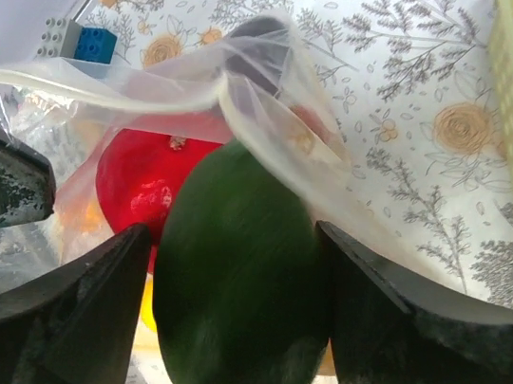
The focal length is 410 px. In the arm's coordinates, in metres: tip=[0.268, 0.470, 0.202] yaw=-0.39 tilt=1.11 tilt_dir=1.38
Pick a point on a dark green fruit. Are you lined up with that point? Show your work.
Dark green fruit: pixel (244, 282)
Spot straight below the gripper: (230, 231)
Offset right in the picture ~ 0.019 m
Offset up in the picture ~ -0.016 m
Picture right, in the arm's axes = (cos(yaw), sin(yaw)) = (cos(-0.39), sin(-0.39)) = (0.925, -0.380)
Picture up, in the arm's axes = (-sin(yaw), cos(yaw)) = (0.380, 0.925)
Move = offset right * picture right + offset up * picture up = 0.019 * (0.925, -0.380) + (-0.016) * (0.380, 0.925) = (0.011, -0.022) m
New position = tip + move = (0.268, 0.470) + (0.011, -0.022) = (0.279, 0.448) m
Length of the move = sqrt(0.011**2 + (-0.022)**2) = 0.025 m
Lined up (within 0.02 m)? 0.025 >= 0.02, so no
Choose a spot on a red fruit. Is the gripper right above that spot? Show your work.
Red fruit: pixel (135, 182)
Spot straight below the gripper: (230, 231)
Offset right in the picture ~ -0.032 m
Offset up in the picture ~ 0.018 m
Picture right, in the arm's axes = (cos(yaw), sin(yaw)) = (cos(-0.39), sin(-0.39)) = (0.925, -0.380)
Picture up, in the arm's axes = (-sin(yaw), cos(yaw)) = (0.380, 0.925)
Move = offset right * picture right + offset up * picture up = -0.032 * (0.925, -0.380) + 0.018 * (0.380, 0.925) = (-0.023, 0.029) m
New position = tip + move = (0.268, 0.470) + (-0.023, 0.029) = (0.245, 0.499) m
Length of the move = sqrt((-0.023)**2 + 0.029**2) = 0.037 m
Lined up (within 0.02 m)? 0.037 >= 0.02, so no
